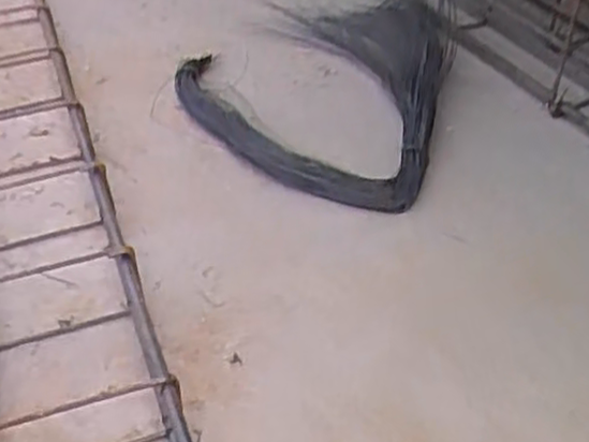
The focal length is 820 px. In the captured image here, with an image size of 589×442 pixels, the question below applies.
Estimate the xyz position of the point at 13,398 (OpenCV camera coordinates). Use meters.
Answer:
(-0.222, 0.141, 0.642)

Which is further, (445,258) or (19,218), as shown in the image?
(19,218)

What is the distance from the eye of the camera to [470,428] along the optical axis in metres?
0.583

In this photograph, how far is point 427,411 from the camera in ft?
1.978

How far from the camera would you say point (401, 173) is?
0.806 meters

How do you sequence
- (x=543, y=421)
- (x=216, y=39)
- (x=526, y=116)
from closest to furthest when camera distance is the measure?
(x=543, y=421) < (x=526, y=116) < (x=216, y=39)

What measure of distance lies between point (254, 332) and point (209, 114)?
1.020 ft

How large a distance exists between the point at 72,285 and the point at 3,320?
0.217 ft

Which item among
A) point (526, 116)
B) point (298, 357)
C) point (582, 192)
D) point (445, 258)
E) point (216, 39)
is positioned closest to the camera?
point (298, 357)

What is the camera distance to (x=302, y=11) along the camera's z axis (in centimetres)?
114.2

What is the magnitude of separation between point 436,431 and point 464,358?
74 mm

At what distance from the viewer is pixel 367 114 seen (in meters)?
0.894

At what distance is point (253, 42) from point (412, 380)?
559mm

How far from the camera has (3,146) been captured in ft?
3.165

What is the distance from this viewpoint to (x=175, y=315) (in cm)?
69.8

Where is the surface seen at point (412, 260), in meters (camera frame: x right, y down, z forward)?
(0.106, 0.035, 0.736)

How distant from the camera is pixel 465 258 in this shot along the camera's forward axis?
73.3 cm

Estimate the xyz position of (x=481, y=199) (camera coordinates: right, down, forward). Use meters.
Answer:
(0.182, -0.021, 0.797)

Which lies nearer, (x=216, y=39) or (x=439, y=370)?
(x=439, y=370)

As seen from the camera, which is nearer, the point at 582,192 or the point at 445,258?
the point at 445,258

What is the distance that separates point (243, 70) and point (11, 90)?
0.976ft

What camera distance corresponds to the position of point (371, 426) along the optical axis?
59.8 cm

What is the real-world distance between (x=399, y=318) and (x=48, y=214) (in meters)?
0.384
